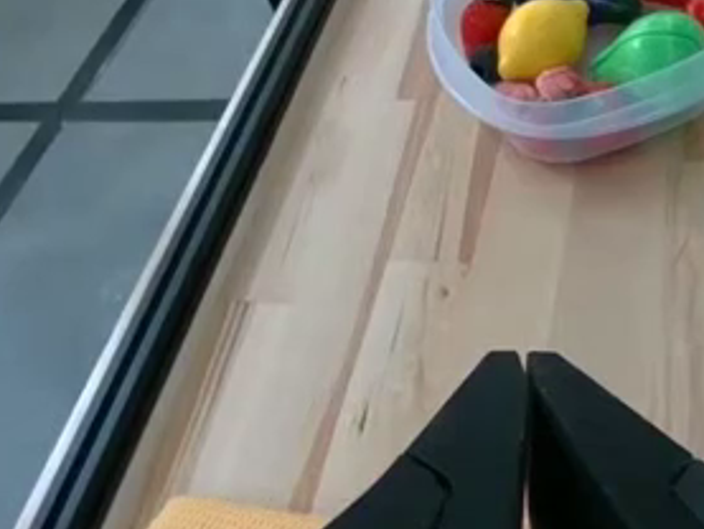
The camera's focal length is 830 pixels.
more remote of pixel [26, 372] and pixel [636, 103] ... pixel [26, 372]
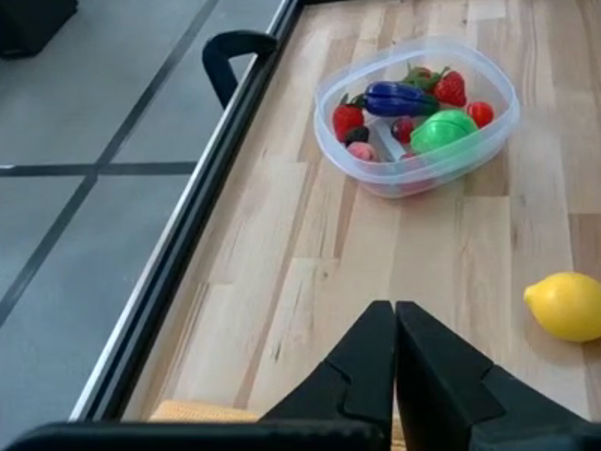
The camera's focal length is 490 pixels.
more remote of pixel [196, 161] and pixel [538, 149] ... pixel [196, 161]
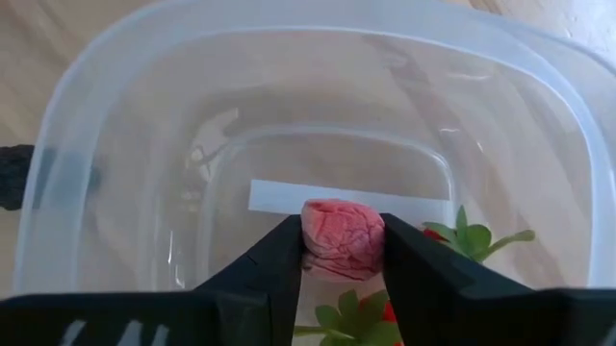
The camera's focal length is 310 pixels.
more remote of pixel [574, 204] and pixel [88, 233] ... pixel [574, 204]
